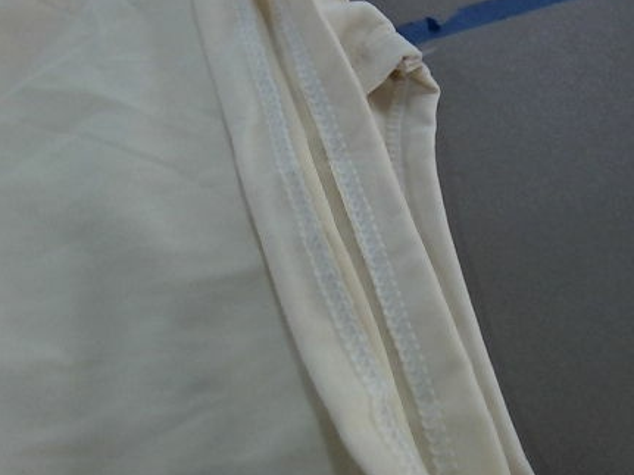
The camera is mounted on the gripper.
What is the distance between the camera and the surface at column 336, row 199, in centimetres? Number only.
22.3

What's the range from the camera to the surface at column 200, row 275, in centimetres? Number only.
22.0

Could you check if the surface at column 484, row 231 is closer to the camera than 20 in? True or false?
True.

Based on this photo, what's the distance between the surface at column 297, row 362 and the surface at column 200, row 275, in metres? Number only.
0.043

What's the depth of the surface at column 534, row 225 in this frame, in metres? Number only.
0.207

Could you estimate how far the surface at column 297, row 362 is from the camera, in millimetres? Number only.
205

